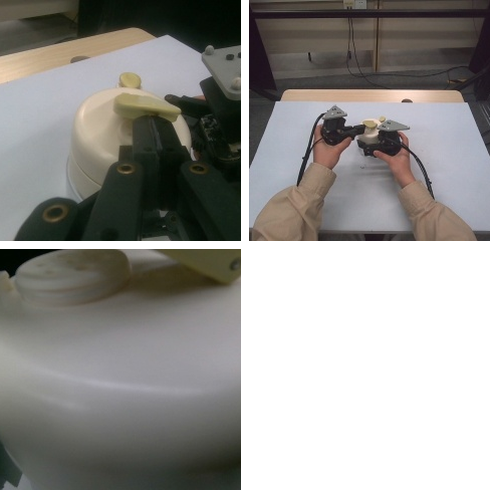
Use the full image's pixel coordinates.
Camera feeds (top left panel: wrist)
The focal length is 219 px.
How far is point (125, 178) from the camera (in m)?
0.066
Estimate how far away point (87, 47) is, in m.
0.463
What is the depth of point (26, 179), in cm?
21.7
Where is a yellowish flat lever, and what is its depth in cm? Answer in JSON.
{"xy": [144, 107], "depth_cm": 9.7}
